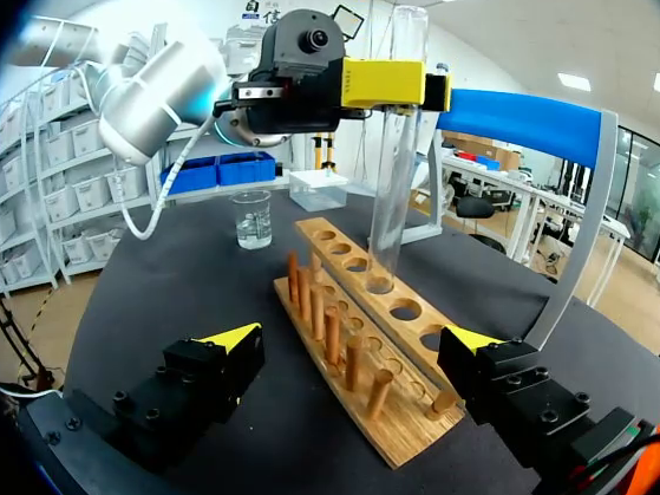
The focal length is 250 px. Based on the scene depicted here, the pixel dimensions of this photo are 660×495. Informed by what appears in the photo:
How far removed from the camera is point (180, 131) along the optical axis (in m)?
1.304

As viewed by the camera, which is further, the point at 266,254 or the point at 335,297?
the point at 266,254

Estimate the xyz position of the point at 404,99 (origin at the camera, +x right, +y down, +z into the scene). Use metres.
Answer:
(0.032, -0.066, 0.093)

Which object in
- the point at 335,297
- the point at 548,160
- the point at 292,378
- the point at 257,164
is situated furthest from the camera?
the point at 548,160

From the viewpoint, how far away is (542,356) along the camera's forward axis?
181 mm

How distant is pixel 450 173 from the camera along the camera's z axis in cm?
297.9

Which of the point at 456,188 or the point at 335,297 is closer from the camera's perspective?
the point at 335,297

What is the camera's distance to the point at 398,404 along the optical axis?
0.157m

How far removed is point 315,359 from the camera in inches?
7.92

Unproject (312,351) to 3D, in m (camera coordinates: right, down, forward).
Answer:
(-0.017, 0.092, 0.208)

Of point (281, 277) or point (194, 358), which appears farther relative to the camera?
point (281, 277)

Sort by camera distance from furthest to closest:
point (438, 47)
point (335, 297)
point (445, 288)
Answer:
point (438, 47) > point (445, 288) > point (335, 297)

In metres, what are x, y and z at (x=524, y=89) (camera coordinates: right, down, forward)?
(4.195, -3.504, 3.351)

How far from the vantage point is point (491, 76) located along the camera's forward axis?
9.386 feet

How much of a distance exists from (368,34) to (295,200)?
259.1cm

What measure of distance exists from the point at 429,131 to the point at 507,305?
0.846 ft

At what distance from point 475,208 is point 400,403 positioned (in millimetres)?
1519

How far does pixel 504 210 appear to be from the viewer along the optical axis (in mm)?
3143

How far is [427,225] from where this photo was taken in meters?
0.458

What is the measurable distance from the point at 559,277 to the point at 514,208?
2135 millimetres

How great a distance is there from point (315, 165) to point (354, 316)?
1672 millimetres

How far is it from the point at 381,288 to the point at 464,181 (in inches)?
129.37

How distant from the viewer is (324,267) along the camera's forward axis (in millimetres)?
355
